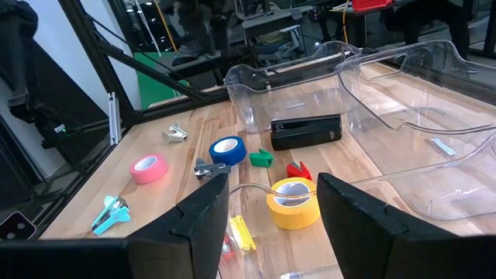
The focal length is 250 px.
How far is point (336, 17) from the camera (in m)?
2.67
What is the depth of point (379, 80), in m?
0.57
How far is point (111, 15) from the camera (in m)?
3.27
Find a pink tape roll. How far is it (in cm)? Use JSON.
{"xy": [149, 169], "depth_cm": 43.2}
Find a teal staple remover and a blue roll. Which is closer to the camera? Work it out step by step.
Teal staple remover: at (114, 214), depth ≈ 35.6 cm
Blue roll: at (228, 149), depth ≈ 43.8 cm
Depths: 35.6 < 43.8
Answer: teal staple remover
